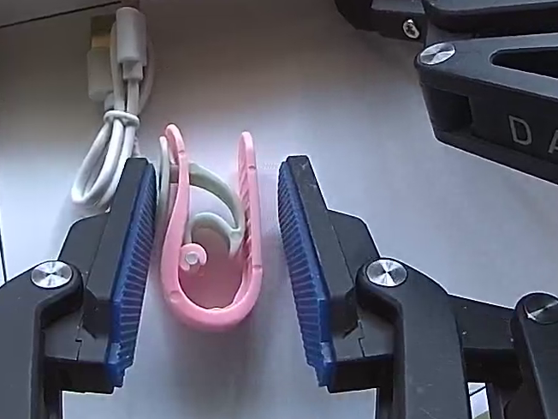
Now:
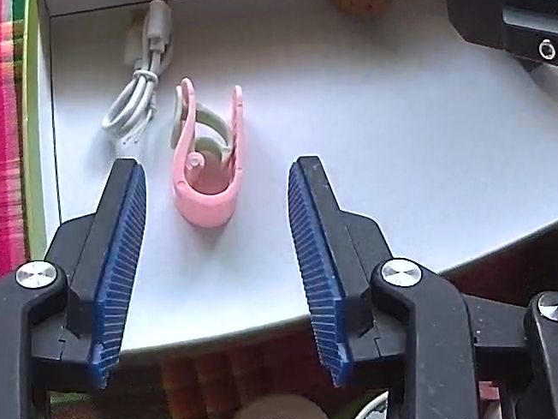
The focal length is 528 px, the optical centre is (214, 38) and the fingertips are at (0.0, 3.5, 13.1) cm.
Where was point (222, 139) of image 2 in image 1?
[229, 215]
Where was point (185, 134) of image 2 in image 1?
[177, 211]
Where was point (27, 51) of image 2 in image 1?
out of view
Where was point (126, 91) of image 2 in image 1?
[98, 143]
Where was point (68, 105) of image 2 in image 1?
[13, 158]
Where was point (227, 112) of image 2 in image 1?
[231, 172]
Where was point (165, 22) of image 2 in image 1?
[140, 37]
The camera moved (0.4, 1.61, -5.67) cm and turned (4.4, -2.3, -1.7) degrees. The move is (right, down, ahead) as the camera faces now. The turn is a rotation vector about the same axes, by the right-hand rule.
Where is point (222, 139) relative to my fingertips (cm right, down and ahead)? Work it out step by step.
Same point in image 1: (229, 215)
Lens distortion: small
Without the rotation = (229, 215) rotated by (-4.4, 2.3, 1.7) degrees = (245, 262)
Shift in y = 262 − 139 = 123 px
Pixels from centre = 262 − 38 = 224 px
Depth = (focal length × move down − pixels from centre × move ahead) ÷ shift = (528 × 1.61 − 224 × (-5.67)) ÷ 123 = (850.08 − (-1270.08)) ÷ 123 = 2120.16 ÷ 123 = 17.2 cm
Right of the camera = (x − centre x) × depth ÷ focal length = (222 − 214) × 17.2 ÷ 528 = 0.3 cm
Down from the camera = (y − centre y) × depth ÷ focal length = (139 − 38) × 17.2 ÷ 528 = 3.3 cm
From the fingertips = (right, down, depth) − fingertips = (0.3, 3.3, 17.2) − (0.0, 3.5, 13.1) = (0.3, -0.2, 4.1) cm
Would the fingertips close on that exact spot? no
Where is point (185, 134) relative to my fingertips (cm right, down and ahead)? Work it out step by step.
Same point in image 1: (177, 211)
Lens distortion: small
Without the rotation = (177, 211) rotated by (-4.4, 2.3, 1.7) degrees = (192, 256)
Shift in y = 256 − 134 = 122 px
Pixels from centre = 256 − 38 = 218 px
Depth = (focal length × move down − pixels from centre × move ahead) ÷ shift = (528 × 1.61 − 218 × (-5.67)) ÷ 122 = (850.08 − (-1236.06)) ÷ 122 = 2086.14 ÷ 122 = 17.1 cm
Right of the camera = (x − centre x) × depth ÷ focal length = (185 − 214) × 17.1 ÷ 528 = -0.9 cm
Down from the camera = (y − centre y) × depth ÷ focal length = (134 − 38) × 17.1 ÷ 528 = 3.1 cm
From the fingertips = (right, down, depth) − fingertips = (-0.9, 3.1, 17.1) − (0.0, 3.5, 13.1) = (-0.9, -0.4, 4.0) cm
Would the fingertips close on that exact spot? no
